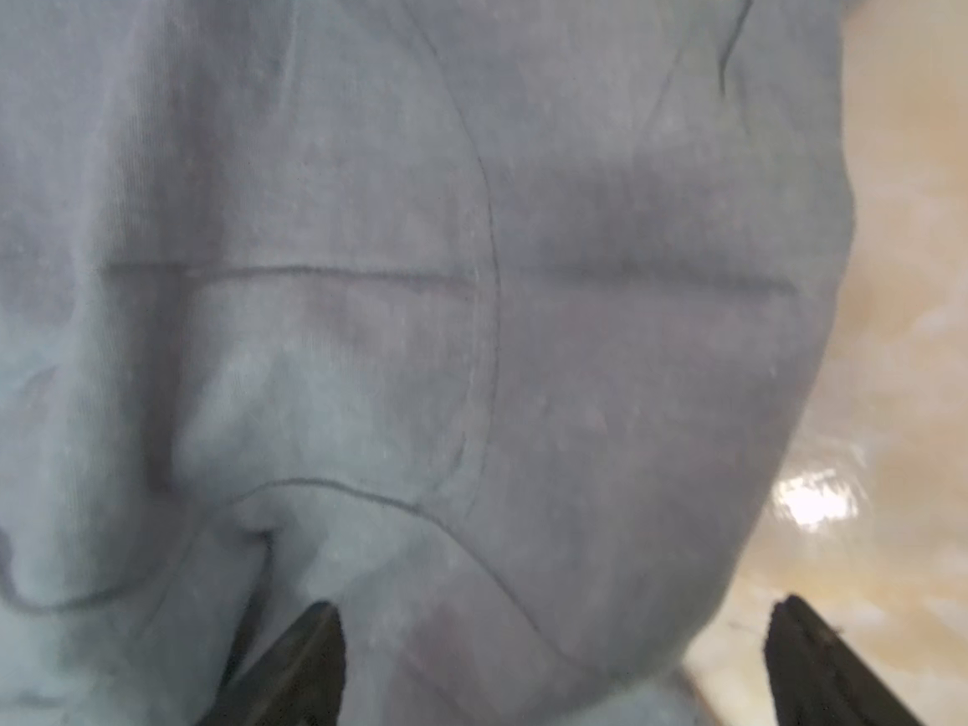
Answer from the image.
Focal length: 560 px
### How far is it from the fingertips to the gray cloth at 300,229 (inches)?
3.8

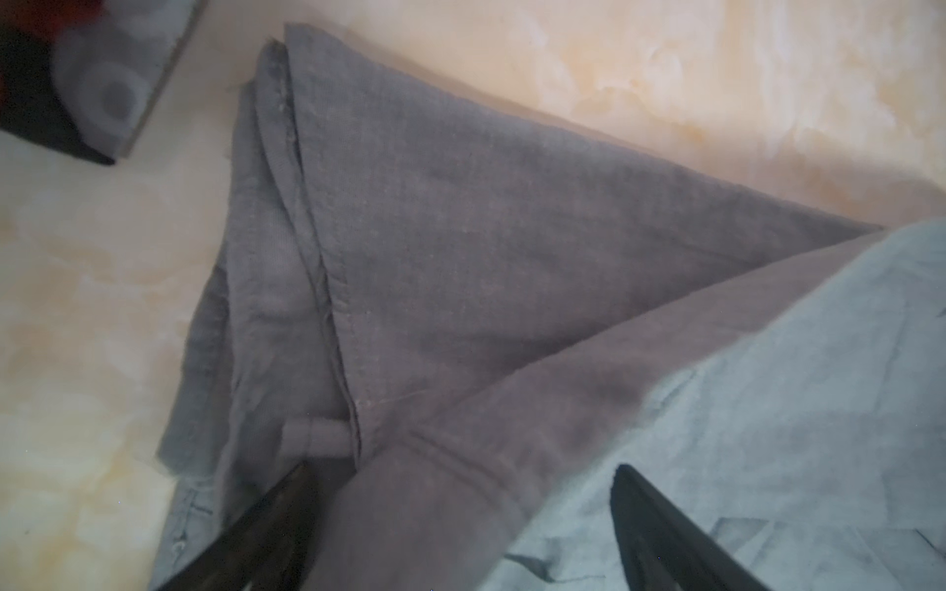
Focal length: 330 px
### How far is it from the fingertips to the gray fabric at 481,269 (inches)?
2.5

